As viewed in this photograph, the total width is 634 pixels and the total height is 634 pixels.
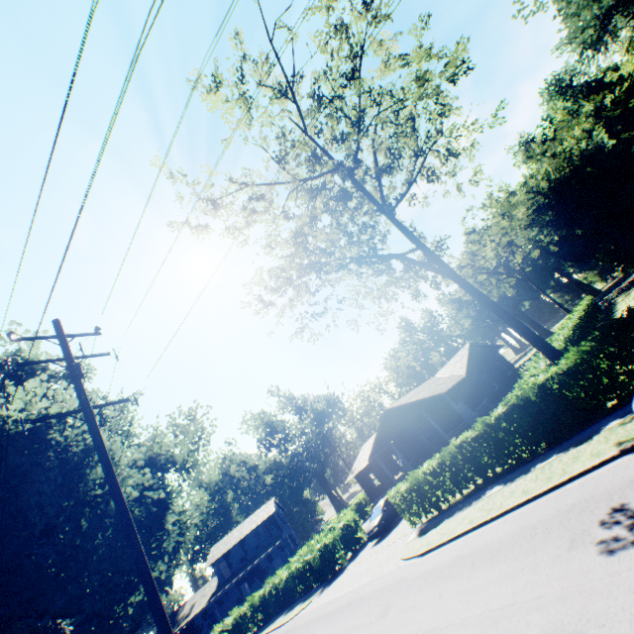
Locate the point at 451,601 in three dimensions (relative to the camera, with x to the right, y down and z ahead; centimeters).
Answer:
(366, 776, 864)

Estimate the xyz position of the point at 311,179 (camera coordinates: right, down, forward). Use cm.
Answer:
(-29, -730, 1686)

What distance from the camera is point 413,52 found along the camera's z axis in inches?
774

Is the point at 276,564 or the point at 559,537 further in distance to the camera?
the point at 276,564

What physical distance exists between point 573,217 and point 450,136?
35.3 metres

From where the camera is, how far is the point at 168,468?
2488 cm

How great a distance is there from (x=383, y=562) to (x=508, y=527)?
376 inches

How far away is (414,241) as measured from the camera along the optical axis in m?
17.6

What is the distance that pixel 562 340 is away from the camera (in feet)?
72.7

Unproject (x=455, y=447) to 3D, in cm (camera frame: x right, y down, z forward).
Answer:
(684, 645, 1569)

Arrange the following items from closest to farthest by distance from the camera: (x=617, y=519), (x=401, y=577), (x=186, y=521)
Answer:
(x=617, y=519) < (x=401, y=577) < (x=186, y=521)

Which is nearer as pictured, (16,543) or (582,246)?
(16,543)

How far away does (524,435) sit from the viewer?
13797 millimetres

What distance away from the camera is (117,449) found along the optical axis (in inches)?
682

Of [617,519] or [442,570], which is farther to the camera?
[442,570]

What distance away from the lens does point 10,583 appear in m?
13.7

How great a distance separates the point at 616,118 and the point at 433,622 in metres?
66.1

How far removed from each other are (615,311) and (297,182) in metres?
34.8

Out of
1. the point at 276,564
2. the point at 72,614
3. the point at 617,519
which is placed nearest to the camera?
the point at 617,519

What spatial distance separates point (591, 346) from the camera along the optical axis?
11625 millimetres

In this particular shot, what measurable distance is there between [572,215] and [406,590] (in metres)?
48.1

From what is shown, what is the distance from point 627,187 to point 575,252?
10714mm

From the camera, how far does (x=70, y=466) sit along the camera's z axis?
15.8m
